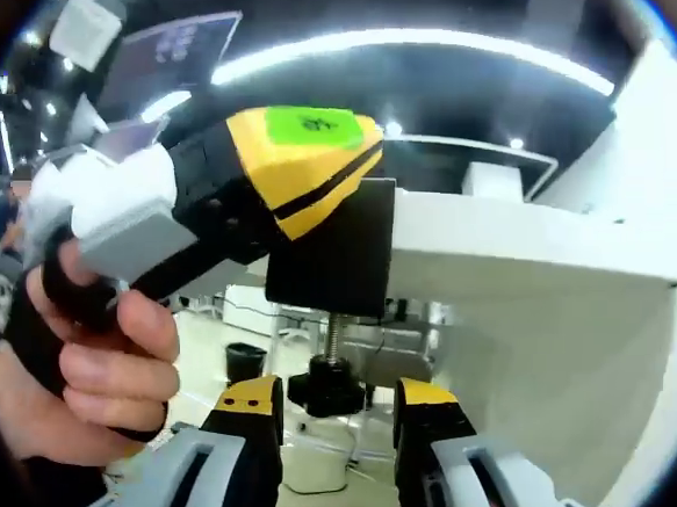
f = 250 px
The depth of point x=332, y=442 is 0.862 m.
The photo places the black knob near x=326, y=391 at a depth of 0.098 m.
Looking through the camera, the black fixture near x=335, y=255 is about 0.092 m away.
